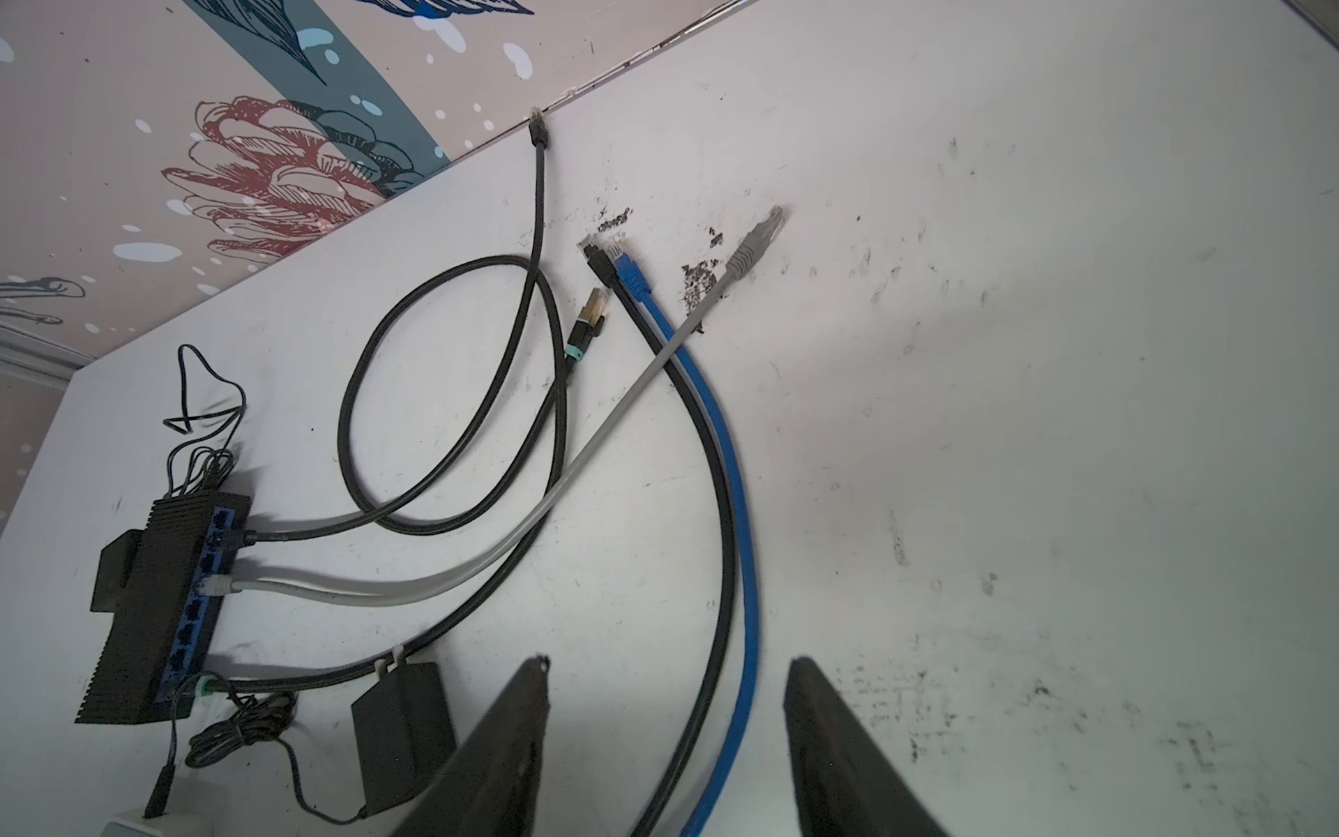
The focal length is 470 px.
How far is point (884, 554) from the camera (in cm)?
19.5
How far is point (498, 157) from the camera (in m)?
0.41
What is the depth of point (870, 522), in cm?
20.1
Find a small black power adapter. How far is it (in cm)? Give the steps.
Location: (402, 716)
Opposite edges: (355, 736), (451, 722)
Apparent size = sqrt((451 - 355)^2 + (736 - 722)^2) = 97 px
Physical size ≈ 4.5 cm
Depth = focal length * physical size / apparent size = 470 * 4.5 / 97 = 21.8 cm
